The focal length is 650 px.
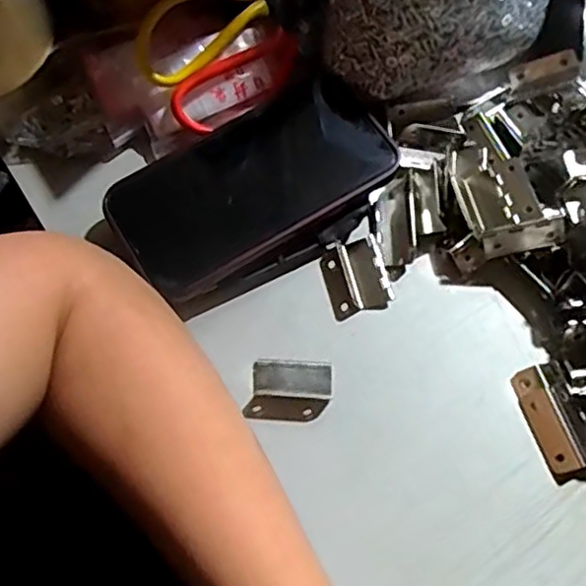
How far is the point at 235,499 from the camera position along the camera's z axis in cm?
27.2

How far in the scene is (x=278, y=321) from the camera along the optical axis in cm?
36.7

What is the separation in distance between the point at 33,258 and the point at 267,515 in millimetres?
151

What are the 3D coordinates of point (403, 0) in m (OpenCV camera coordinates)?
(0.059, -0.155, 0.342)

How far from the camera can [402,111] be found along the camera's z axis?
1.341 ft

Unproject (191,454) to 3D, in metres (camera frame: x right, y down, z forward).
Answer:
(-0.043, 0.067, 0.274)

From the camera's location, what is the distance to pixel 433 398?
14.04 inches

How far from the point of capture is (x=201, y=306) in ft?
1.18

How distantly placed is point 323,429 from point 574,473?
12.5 centimetres

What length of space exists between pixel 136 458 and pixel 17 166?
0.22 meters

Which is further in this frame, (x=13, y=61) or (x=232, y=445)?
(x=13, y=61)

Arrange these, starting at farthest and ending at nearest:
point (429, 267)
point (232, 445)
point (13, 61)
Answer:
1. point (429, 267)
2. point (13, 61)
3. point (232, 445)

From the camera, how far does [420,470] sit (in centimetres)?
34.5

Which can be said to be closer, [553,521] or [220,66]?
[553,521]

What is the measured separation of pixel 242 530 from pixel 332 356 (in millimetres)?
118

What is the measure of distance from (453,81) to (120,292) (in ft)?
0.83

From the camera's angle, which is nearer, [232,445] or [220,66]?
[232,445]

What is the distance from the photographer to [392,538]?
333 millimetres

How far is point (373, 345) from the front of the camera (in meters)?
0.36

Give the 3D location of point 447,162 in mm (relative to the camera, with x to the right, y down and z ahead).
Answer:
(91, -78, 390)

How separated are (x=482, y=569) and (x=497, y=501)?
0.03 meters

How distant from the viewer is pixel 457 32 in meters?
0.36

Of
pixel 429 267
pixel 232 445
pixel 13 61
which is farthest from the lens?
pixel 429 267
